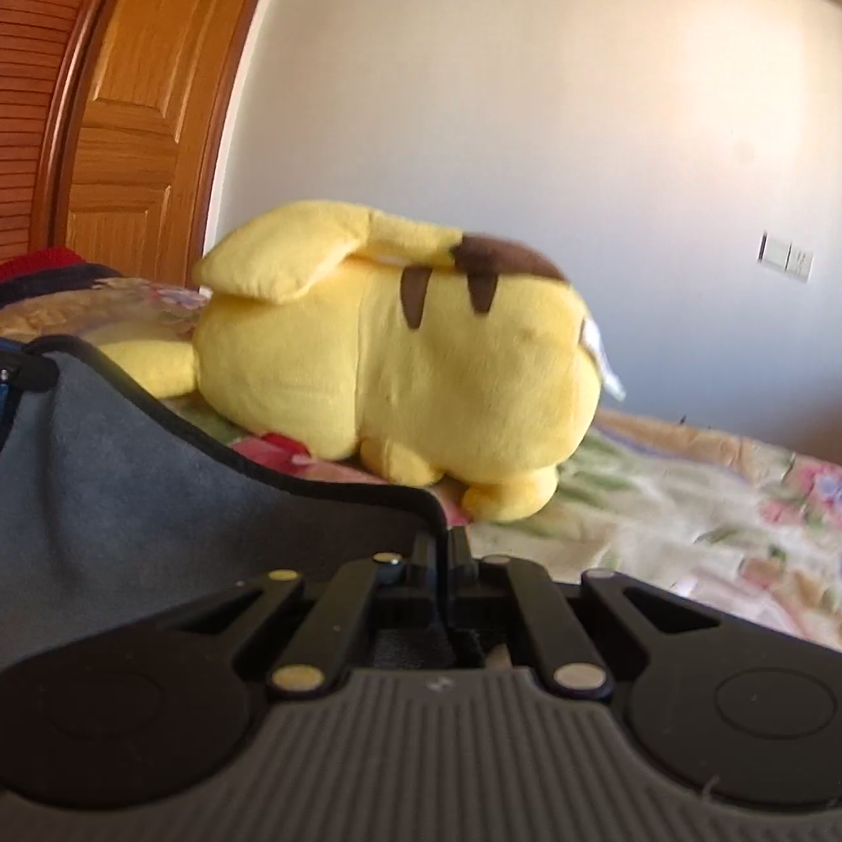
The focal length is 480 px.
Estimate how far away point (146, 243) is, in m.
1.250
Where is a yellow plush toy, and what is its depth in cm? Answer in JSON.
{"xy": [433, 352], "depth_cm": 36.0}
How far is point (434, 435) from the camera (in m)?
0.367
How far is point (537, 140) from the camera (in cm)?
113.3
